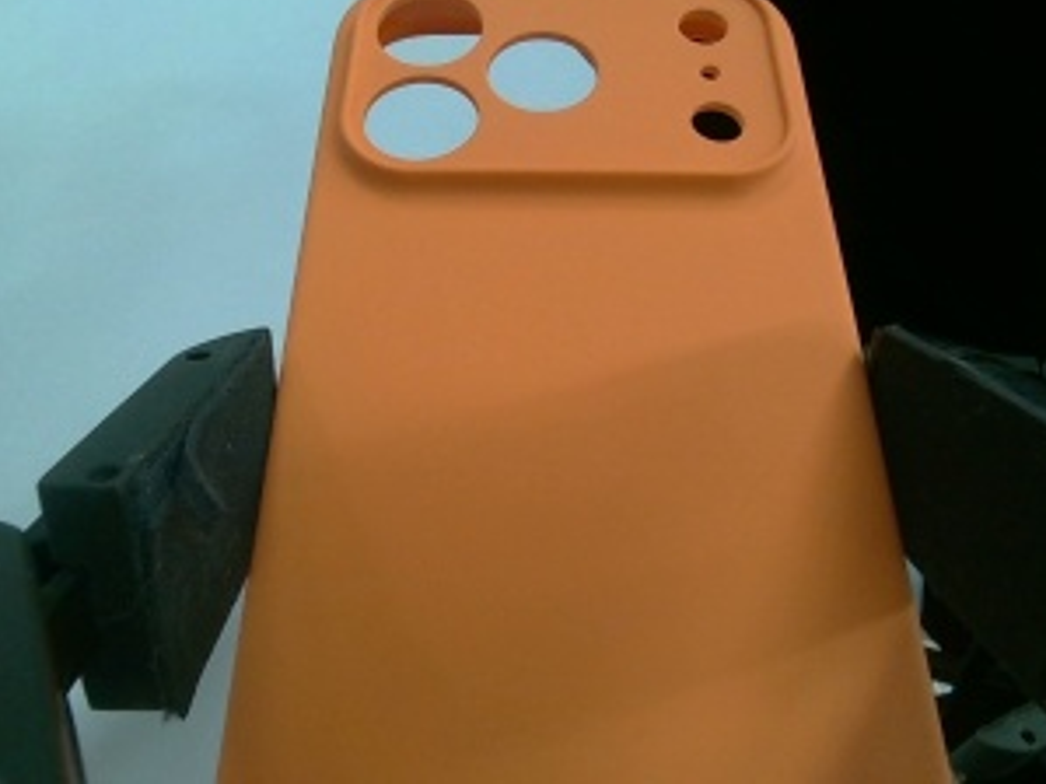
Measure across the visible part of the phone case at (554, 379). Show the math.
True size: about 7.0 cm
Edge pixels: (281, 379), (865, 379)
Apparent size = 865 - 281 = 584 px
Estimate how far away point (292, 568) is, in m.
0.083
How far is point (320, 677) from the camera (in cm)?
7.9
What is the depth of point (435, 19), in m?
0.119
